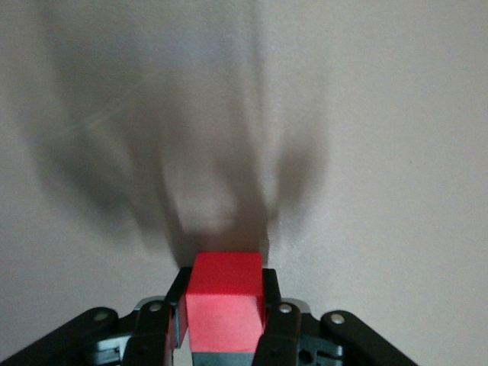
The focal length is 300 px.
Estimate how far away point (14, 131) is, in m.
0.14
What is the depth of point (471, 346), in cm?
18.5
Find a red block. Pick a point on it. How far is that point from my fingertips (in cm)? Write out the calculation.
Where the fingertips would meet: pixel (227, 298), depth ≈ 16.4 cm
Red block: pixel (224, 293), depth ≈ 13.2 cm
Ahead = object depth - fingertip depth = 13.2 - 16.4 = -3.2 cm
Right of the fingertips ≈ 0.1 cm
Down from the fingertips ≈ -1.5 cm
Straight-line distance = √(ahead² + right² + down²) = √((-3.2)² + 0.1² + (-1.5)²) = 3.5 cm
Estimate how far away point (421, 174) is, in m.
0.14
